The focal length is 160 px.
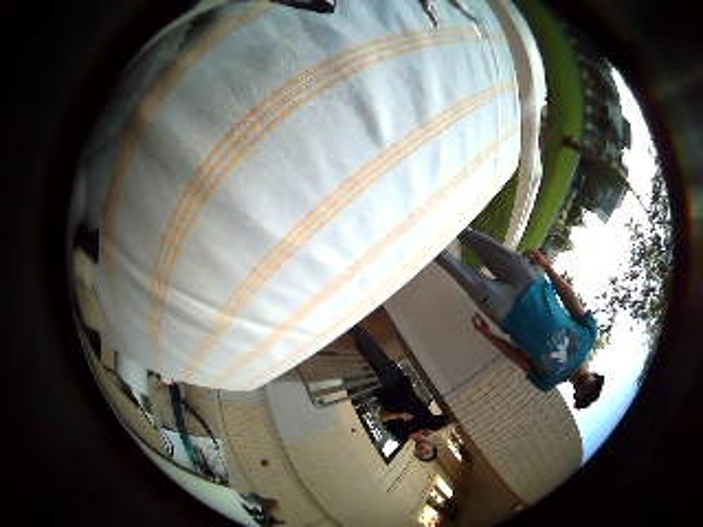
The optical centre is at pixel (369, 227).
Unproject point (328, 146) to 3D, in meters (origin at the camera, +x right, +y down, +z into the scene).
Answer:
(-0.021, -0.052, 0.080)

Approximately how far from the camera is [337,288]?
0.508 ft

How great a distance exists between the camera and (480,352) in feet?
3.177

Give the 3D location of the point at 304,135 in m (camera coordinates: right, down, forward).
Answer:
(-0.032, -0.055, 0.071)

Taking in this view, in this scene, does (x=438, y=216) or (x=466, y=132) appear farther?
(x=438, y=216)

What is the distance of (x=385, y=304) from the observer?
5.323 feet

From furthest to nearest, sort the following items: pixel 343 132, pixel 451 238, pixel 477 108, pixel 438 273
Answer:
pixel 438 273 → pixel 451 238 → pixel 477 108 → pixel 343 132

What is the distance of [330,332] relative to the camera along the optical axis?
204 mm

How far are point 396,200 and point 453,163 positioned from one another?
69 mm

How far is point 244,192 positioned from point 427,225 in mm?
157

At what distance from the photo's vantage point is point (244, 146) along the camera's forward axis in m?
0.060

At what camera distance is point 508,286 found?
69.3 cm

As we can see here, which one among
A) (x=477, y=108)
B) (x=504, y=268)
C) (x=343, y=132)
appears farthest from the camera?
(x=504, y=268)

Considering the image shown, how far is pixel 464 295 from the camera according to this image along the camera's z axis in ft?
4.212

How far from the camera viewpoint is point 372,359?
4.315 ft

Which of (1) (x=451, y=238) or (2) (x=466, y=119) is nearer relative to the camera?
(2) (x=466, y=119)

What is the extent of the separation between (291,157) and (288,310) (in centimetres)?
13.2

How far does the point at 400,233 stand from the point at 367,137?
0.091 metres

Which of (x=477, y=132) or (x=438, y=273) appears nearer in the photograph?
(x=477, y=132)

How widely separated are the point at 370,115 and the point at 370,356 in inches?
66.51

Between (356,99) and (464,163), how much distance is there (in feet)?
0.397

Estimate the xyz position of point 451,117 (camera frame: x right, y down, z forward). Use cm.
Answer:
(6.7, -9.9, 10.1)

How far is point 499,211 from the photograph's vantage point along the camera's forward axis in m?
1.961
